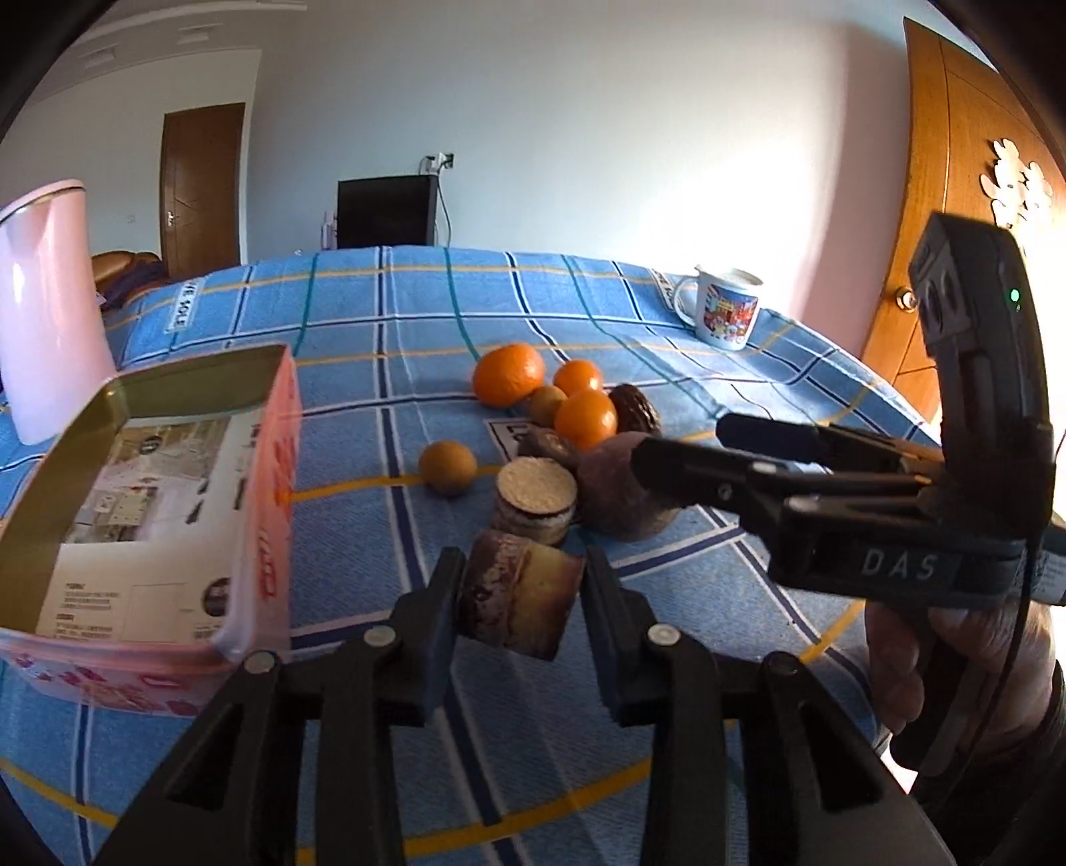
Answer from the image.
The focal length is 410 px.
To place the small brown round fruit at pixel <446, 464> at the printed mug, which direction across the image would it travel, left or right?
right
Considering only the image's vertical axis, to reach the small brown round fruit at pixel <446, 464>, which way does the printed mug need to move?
down
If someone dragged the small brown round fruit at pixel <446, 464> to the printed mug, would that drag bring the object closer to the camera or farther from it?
farther
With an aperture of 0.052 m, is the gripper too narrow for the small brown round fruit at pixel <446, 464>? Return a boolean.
False
